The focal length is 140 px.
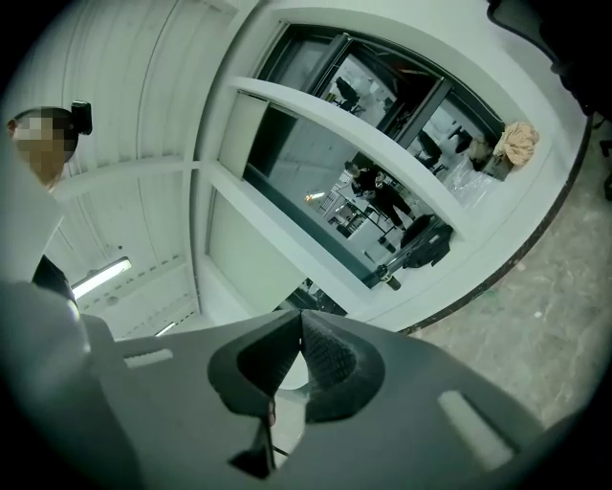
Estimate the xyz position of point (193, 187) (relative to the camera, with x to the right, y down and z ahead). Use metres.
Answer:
(-1.414, -0.678, 1.505)

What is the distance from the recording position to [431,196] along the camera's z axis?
54.1 centimetres

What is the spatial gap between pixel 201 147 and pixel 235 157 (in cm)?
48.0

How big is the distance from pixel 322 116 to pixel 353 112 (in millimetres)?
3766

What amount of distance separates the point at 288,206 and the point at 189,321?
5.340 m

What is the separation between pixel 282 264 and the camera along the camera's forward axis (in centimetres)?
142.9

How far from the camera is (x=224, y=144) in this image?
1194 mm

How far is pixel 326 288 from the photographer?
1084 mm

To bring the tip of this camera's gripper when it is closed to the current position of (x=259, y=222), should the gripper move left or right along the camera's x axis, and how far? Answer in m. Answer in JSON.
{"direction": "left", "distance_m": 0.370}

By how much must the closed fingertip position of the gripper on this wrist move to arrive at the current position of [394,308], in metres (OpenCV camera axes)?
(0.605, 0.403, 0.716)

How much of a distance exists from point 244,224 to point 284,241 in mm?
668

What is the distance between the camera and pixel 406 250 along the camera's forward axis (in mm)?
989

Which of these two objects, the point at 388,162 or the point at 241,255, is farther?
the point at 241,255

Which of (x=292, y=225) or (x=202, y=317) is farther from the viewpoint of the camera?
(x=202, y=317)

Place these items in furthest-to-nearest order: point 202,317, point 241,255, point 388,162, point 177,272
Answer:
point 202,317
point 177,272
point 241,255
point 388,162

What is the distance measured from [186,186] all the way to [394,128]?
2.323 meters

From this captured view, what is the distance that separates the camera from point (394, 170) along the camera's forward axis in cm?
66.9

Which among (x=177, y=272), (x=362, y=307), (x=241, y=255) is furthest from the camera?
(x=177, y=272)

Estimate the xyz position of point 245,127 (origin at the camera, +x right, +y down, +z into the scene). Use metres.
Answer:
(-0.518, -0.980, 1.013)

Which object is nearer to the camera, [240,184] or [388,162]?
[388,162]

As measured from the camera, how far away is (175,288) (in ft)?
8.154

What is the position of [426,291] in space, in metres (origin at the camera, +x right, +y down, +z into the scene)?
(0.696, 0.293, 0.661)

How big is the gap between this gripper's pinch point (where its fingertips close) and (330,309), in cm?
120.4

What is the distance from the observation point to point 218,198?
1.581 meters

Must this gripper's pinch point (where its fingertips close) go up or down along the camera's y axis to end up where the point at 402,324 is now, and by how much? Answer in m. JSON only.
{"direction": "down", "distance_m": 0.550}

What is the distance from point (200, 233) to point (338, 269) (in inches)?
79.52

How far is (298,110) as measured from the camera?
0.751 m
